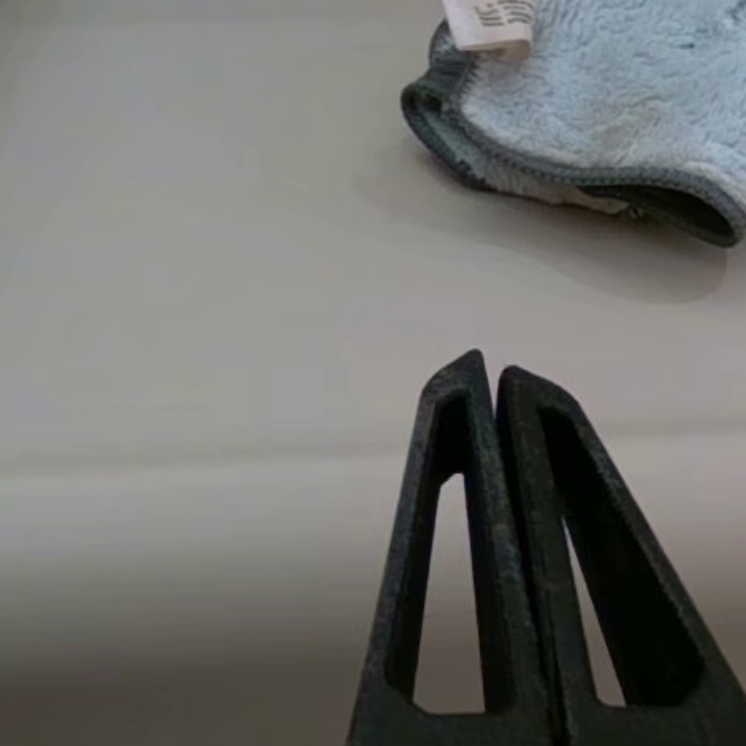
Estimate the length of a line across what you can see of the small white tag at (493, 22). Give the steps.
Actual size ≈ 2.4 cm
Opposite edges: (445, 22), (532, 22)
Size in the image = 532 − 445 = 87 px
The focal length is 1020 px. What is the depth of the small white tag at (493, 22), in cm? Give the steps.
Depth = focal length × actual size ÷ size in the image = 1020 × 2.4 ÷ 87 = 28.1 cm
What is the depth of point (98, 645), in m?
0.207
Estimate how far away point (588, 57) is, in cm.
27.9
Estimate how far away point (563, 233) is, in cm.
28.5
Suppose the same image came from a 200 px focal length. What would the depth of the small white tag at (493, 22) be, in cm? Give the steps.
Depth = focal length × actual size ÷ size in the image = 200 × 2.4 ÷ 87 = 5.5 cm
